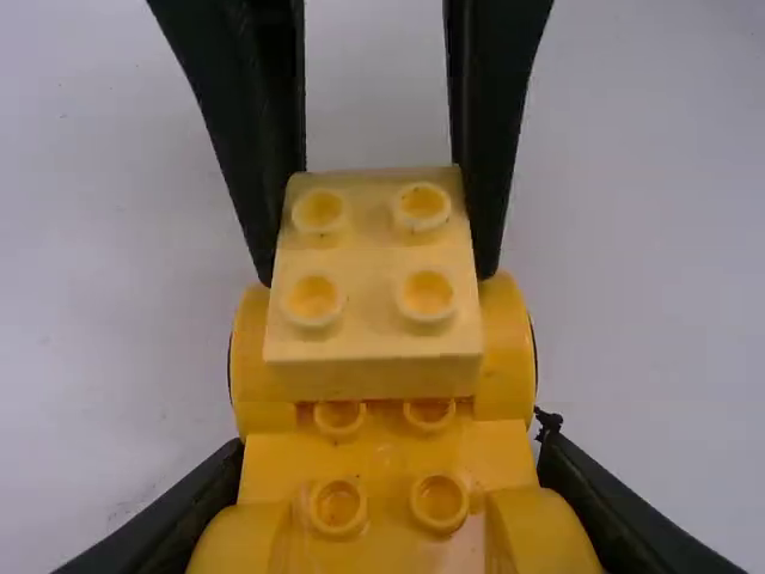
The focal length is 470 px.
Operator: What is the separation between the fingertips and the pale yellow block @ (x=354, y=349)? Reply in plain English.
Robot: approx 1.5 inches
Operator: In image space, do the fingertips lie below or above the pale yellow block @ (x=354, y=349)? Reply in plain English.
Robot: The fingertips appear below the pale yellow block @ (x=354, y=349) in the photo.
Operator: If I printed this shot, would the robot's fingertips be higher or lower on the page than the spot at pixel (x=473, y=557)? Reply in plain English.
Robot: In the shot, the robot's fingertips appear higher than the spot at pixel (x=473, y=557).
